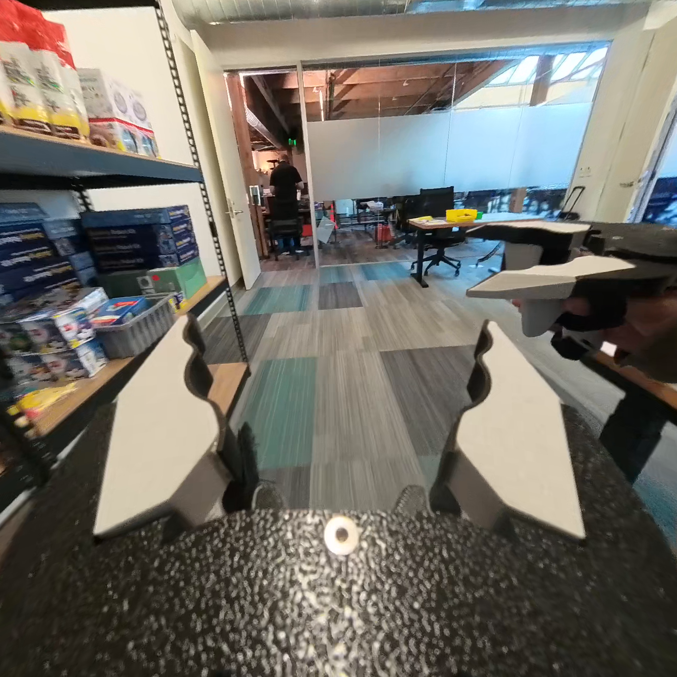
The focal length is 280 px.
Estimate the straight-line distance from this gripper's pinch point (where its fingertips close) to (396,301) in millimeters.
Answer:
2921

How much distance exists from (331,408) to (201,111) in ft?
10.801

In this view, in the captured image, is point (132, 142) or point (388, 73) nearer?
point (132, 142)

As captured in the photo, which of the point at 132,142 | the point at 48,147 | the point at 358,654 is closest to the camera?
the point at 358,654

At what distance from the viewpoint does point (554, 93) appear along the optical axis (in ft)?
12.476

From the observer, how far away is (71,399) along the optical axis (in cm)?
64.2

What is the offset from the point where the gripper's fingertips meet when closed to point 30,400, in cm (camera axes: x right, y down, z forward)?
(-68.8, 15.3, 48.1)

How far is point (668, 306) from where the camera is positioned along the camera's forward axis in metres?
0.206

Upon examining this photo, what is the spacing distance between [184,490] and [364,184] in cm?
457.0

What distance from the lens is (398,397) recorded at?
5.278ft

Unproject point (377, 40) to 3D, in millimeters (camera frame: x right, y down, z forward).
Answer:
(450, -3409, 3251)

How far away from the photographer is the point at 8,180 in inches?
40.30

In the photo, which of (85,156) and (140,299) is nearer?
(85,156)

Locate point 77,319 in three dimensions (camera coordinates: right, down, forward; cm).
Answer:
(-64.3, -4.7, 70.0)

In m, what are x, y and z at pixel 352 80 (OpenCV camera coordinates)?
(0.185, -3.351, 3.685)

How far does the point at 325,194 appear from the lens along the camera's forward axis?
4077mm

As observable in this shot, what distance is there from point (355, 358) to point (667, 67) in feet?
15.167

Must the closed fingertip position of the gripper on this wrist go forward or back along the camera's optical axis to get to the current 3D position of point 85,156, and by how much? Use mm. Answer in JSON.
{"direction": "forward", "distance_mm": 550}

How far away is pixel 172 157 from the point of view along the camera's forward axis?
7.559 ft

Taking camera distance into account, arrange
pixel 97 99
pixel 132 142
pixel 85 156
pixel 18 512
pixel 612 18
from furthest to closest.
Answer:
pixel 612 18
pixel 132 142
pixel 97 99
pixel 18 512
pixel 85 156

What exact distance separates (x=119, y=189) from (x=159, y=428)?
7.193ft

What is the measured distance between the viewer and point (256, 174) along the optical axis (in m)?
4.987

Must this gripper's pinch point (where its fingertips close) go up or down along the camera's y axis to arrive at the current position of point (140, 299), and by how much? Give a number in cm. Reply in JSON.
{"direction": "up", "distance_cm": 11.4}

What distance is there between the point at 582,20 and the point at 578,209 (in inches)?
81.25

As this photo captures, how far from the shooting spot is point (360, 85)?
3755 millimetres

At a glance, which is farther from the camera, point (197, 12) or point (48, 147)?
point (197, 12)

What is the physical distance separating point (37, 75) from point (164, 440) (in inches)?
50.12
